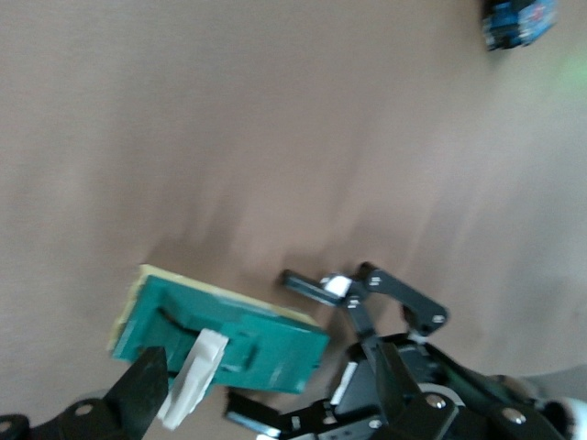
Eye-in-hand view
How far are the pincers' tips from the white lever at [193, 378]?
3.7 centimetres.
